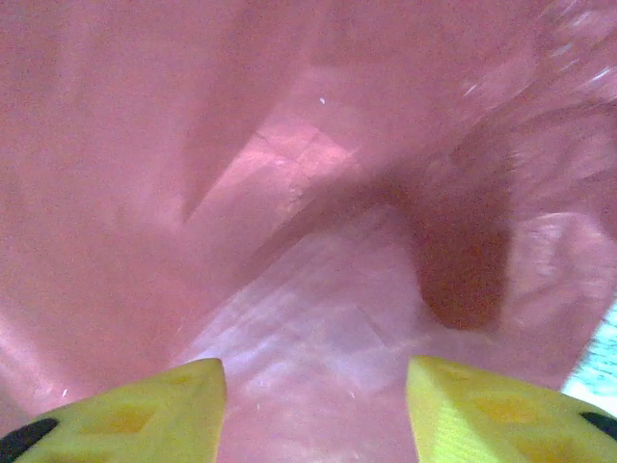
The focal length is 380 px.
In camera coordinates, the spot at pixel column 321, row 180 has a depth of 4.0 inches.
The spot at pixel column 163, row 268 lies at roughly 5.0 inches from the camera.
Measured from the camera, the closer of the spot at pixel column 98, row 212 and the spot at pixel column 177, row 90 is the spot at pixel column 177, row 90.
